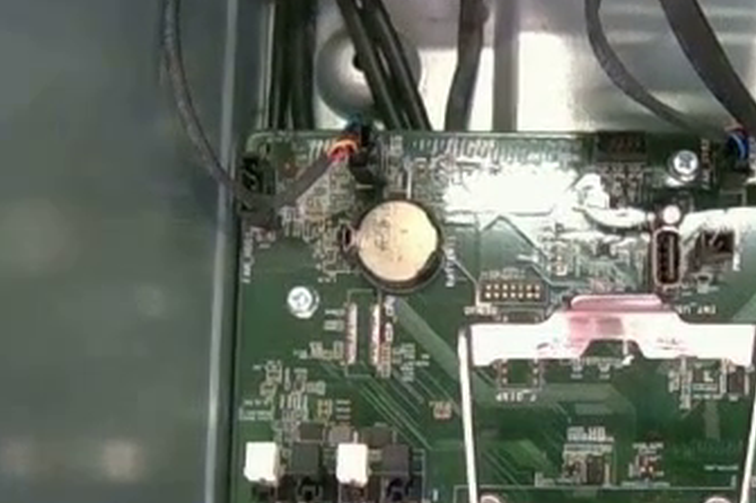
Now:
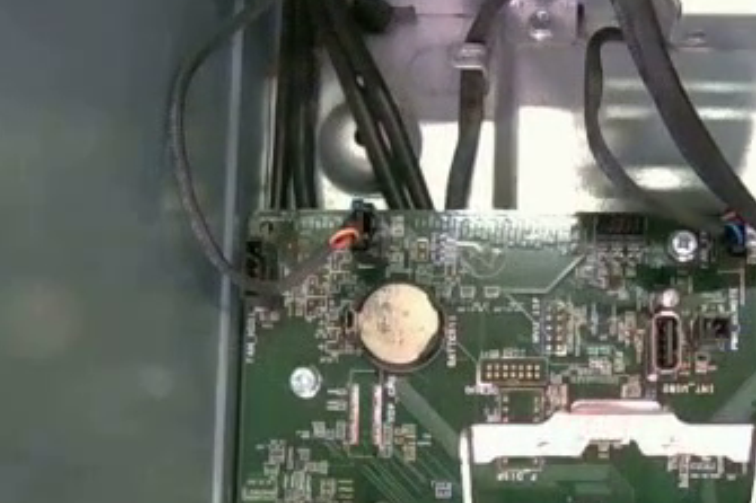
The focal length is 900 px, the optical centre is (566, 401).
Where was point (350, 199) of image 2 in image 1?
[348, 118]
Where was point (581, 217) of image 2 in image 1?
[581, 136]
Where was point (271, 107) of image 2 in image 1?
[269, 32]
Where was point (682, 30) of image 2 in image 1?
out of view
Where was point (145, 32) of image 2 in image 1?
out of view
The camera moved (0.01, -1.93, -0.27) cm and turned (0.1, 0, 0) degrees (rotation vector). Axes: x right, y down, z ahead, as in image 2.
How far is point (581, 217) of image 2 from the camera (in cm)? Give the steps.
In image 1: (581, 136)
Lens distortion: small
With the camera's turn undone = (581, 136) rotated by (-0.1, 0, 0) degrees = (581, 138)
Disparity in y = 138 - 217 = -79 px
Pixels from centre = 138 - 401 = -263 px
Depth = (focal length * move down - pixels from centre * move ahead) / disparity = (900 * (-1.93) - (-263) * (-0.27)) / (-79) = (-1737 - 71.01) / (-79) = -1808.01 / (-79) = 22.9 cm
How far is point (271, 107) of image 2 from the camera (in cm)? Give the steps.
In image 1: (269, 32)
Lens distortion: small
With the camera's turn undone = (269, 32) rotated by (-0.1, 0, 0) degrees = (269, 34)
Disparity in y = 34 - 107 = -73 px
Pixels from centre = 34 - 401 = -367 px
Depth = (focal length * move down - pixels from centre * move ahead) / disparity = (900 * (-1.93) - (-367) * (-0.27)) / (-73) = (-1737 - 99.09) / (-73) = -1836.09 / (-73) = 25.2 cm
